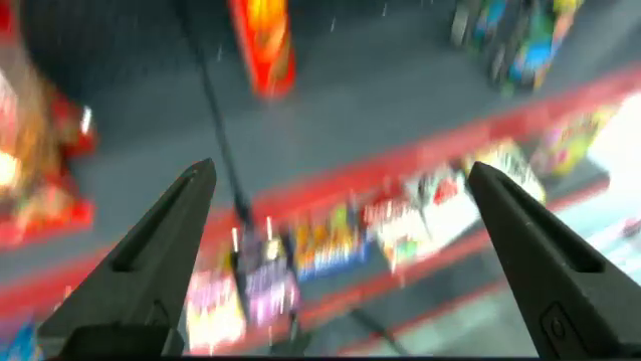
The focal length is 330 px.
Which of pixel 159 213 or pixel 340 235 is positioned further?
pixel 340 235

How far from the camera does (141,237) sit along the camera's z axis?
8.5 centimetres

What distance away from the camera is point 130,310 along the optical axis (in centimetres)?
6.6

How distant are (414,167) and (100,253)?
365mm

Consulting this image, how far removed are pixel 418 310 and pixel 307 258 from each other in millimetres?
542

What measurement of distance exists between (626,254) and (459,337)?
0.703m

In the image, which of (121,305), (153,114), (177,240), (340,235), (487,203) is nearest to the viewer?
(121,305)

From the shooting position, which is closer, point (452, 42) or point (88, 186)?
point (88, 186)

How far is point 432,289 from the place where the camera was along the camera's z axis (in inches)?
42.89

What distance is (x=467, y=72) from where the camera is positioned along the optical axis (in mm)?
464

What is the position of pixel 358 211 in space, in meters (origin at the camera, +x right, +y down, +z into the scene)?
(0.090, 0.074, 0.779)

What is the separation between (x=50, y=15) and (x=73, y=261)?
0.331 meters

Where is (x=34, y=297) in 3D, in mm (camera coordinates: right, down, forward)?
(-305, 125, 349)

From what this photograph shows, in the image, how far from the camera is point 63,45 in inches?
18.29

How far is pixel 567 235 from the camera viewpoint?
0.282 feet

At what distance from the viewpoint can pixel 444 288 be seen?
1.091 m

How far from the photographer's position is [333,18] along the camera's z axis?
57.4 centimetres

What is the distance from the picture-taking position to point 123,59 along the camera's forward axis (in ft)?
1.652

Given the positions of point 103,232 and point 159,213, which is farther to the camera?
point 103,232

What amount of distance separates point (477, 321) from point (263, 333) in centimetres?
79.8

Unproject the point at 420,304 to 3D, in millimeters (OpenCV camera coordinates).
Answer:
(327, 404, 1064)

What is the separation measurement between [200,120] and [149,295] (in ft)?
1.372

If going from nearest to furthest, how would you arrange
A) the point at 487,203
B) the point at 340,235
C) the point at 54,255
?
the point at 487,203 < the point at 54,255 < the point at 340,235
